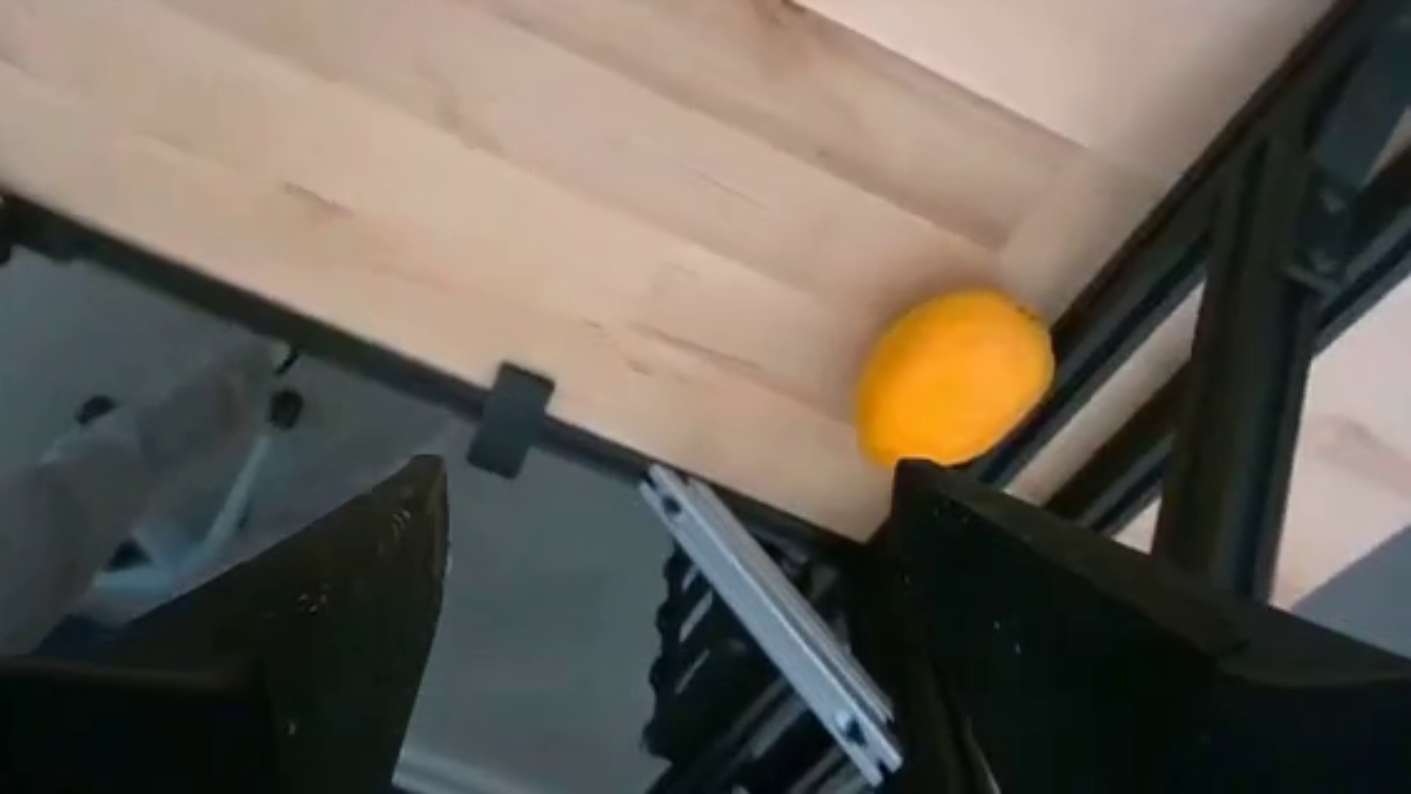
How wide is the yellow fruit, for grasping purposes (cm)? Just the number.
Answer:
5.4
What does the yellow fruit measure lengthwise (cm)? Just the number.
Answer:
7.5
